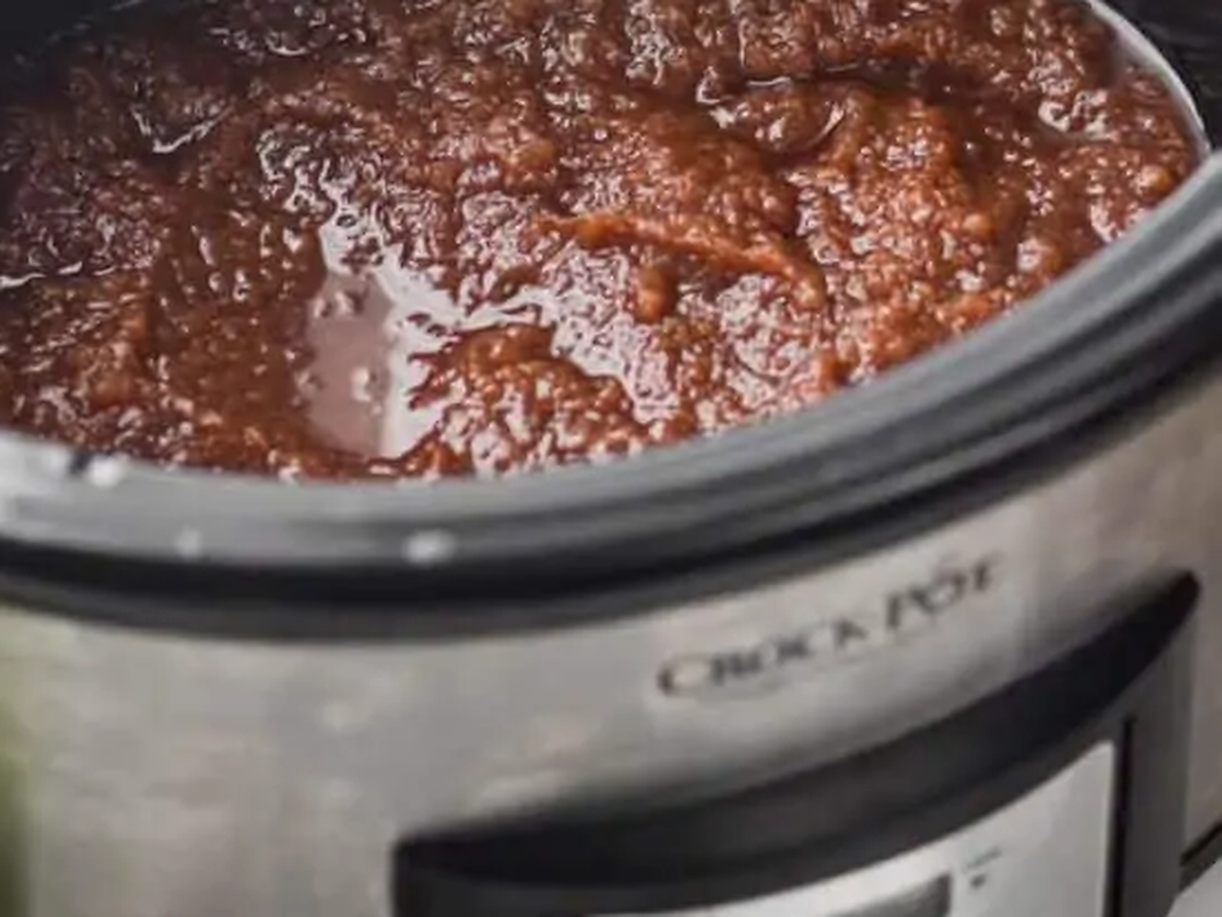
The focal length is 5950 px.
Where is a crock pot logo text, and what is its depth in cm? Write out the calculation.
Position in the image: (835, 634)
Edge pixels: (663, 689), (997, 579)
Size in the image = √((997 − 663)² + (689 − 579)²) = 352 px
True size ≈ 5.1 cm
Distance = focal length × true size ÷ size in the image = 5950 × 5.1 ÷ 352 = 86.2 cm
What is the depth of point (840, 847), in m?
0.89
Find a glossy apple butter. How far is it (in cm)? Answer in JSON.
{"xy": [503, 182], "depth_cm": 107.8}
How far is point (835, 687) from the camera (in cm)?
87.9
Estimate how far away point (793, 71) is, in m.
1.10
